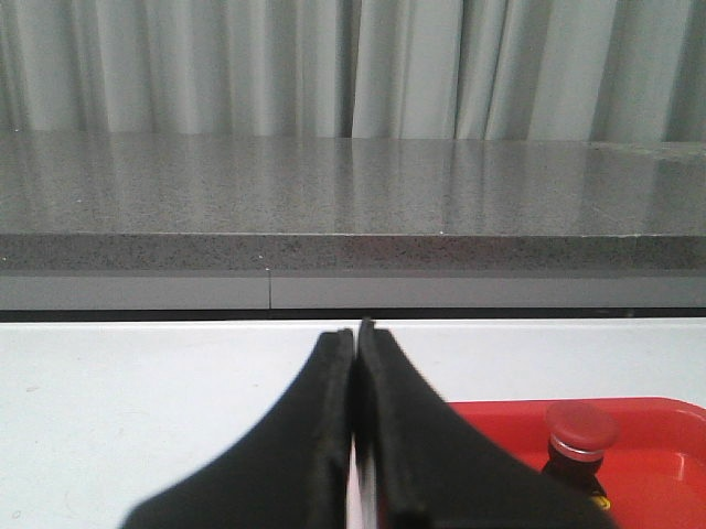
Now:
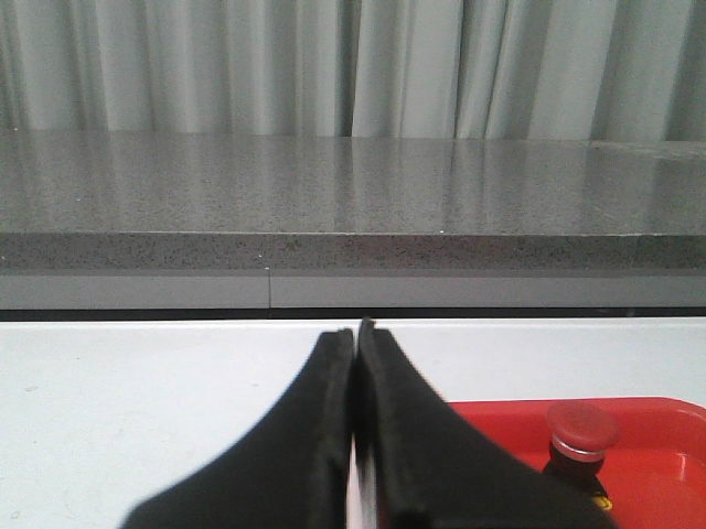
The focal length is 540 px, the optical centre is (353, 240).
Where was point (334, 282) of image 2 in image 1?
[334, 283]
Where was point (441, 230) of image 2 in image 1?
[441, 231]
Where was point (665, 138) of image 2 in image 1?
[665, 139]
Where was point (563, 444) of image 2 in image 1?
[561, 444]
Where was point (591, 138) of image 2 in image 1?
[591, 139]
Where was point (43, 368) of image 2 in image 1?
[44, 369]
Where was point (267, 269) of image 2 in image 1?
[267, 270]
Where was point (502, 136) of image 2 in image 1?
[502, 137]
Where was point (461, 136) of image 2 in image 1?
[461, 136]
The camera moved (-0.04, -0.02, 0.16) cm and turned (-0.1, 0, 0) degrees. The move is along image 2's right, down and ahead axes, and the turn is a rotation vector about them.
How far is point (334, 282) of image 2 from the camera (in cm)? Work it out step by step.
In image 1: (334, 283)
Lens distortion: small
With the camera's turn undone = (334, 283) rotated by (0.1, 0, 0) degrees = (334, 282)
Shift in x = 334 − 334 = 0 px, too small to triangulate
Estimated depth ≈ 57.3 cm
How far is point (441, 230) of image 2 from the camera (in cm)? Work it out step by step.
In image 1: (441, 231)
Lens distortion: small
With the camera's turn undone = (441, 231) rotated by (0.1, 0, 0) degrees = (441, 230)
Shift in x = 441 − 441 = 0 px, too small to triangulate
Estimated depth ≈ 56.2 cm
